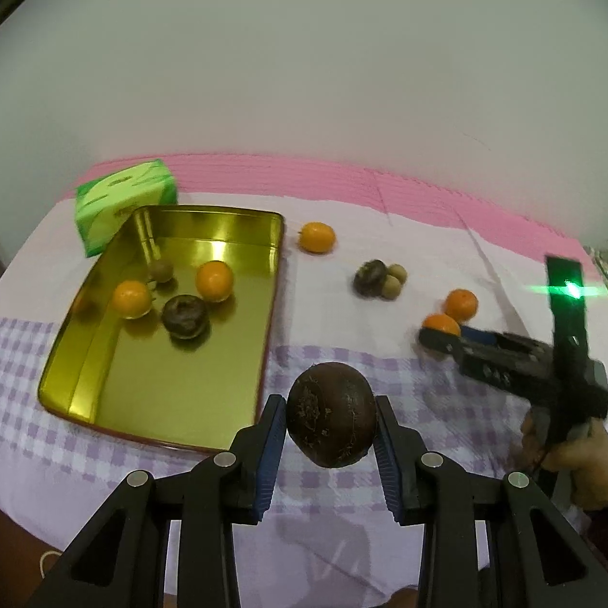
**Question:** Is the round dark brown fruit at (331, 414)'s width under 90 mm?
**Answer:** yes

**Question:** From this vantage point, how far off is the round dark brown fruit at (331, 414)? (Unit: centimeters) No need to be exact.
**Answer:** It's about 10 cm away.

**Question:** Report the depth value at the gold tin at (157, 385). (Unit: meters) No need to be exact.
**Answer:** The depth is 0.21 m.

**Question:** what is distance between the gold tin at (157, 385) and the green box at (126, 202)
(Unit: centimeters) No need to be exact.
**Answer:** Around 21 cm, point to point.

